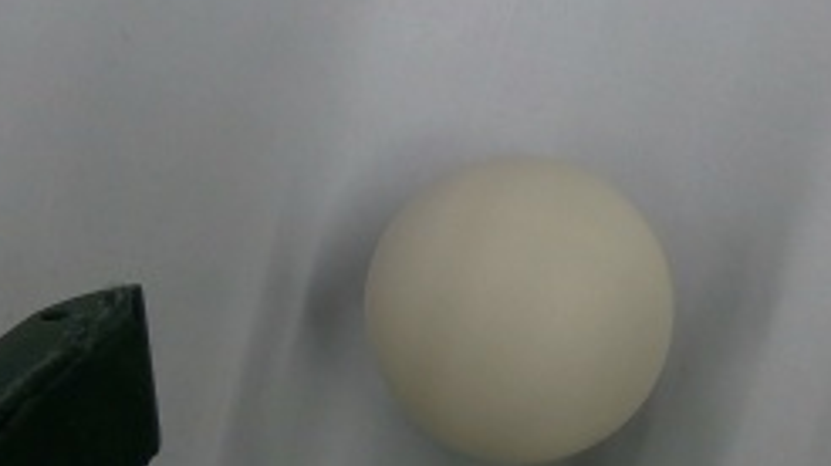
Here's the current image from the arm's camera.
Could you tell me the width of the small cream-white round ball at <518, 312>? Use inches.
roughly 1.4 inches
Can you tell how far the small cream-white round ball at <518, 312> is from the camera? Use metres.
roughly 0.078 metres
